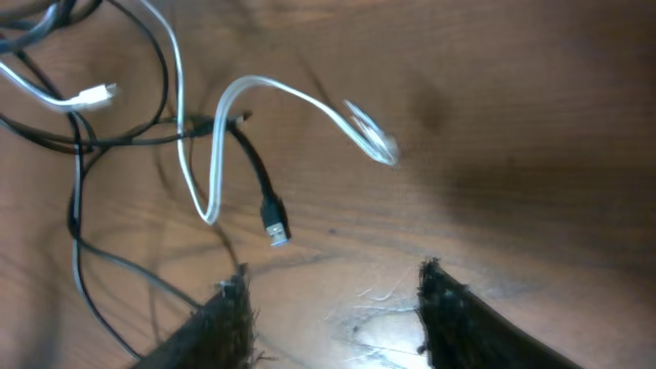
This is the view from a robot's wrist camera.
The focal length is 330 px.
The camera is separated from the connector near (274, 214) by 0.240 meters.
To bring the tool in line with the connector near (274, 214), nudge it left.
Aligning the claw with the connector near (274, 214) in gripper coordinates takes 0.037 meters to the left and 0.049 meters down.
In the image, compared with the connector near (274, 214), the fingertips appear lower.
